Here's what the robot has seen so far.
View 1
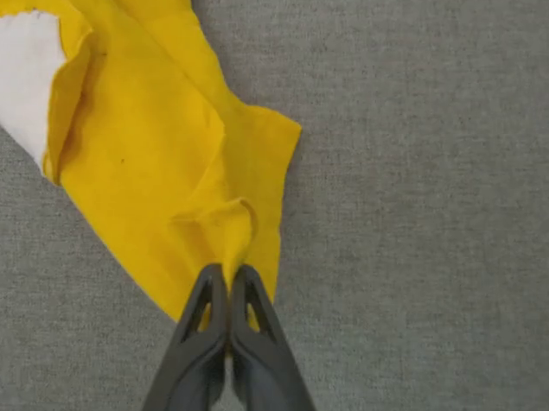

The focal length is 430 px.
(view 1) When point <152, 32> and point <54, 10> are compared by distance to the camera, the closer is point <54, 10>.
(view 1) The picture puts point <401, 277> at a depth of 6.0 inches.
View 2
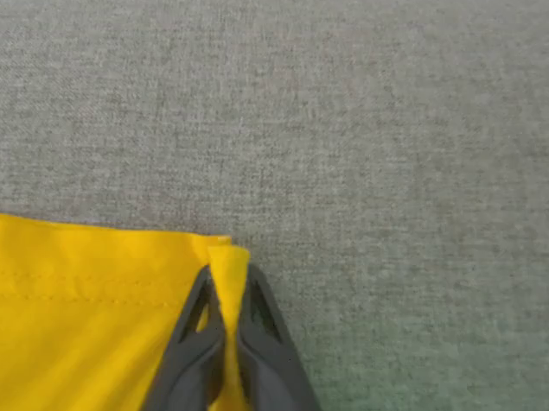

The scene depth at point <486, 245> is 4.6 inches.
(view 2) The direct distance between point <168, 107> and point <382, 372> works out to 3.7 inches.
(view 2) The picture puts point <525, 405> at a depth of 4.0 inches.
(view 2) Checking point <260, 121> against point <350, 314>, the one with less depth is point <350, 314>.
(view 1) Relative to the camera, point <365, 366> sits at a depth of 5.7 inches.
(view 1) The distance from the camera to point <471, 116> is 6.6 inches.
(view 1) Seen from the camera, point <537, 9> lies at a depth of 7.2 inches.
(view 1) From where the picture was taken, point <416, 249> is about 6.1 inches away.
